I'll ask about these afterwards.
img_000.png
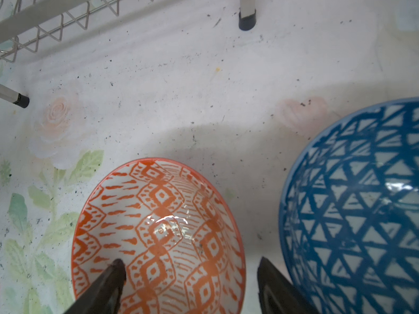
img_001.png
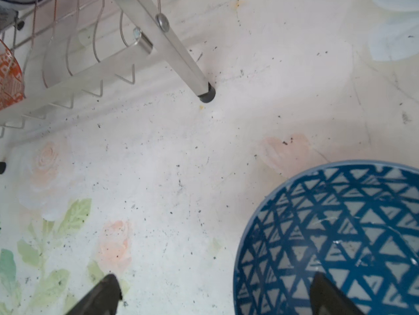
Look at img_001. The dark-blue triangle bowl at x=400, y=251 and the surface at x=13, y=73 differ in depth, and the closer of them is the dark-blue triangle bowl at x=400, y=251.
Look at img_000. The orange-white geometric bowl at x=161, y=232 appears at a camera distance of 143 mm.
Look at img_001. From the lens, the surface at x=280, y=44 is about 191 mm away.
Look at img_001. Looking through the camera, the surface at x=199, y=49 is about 223 mm away.
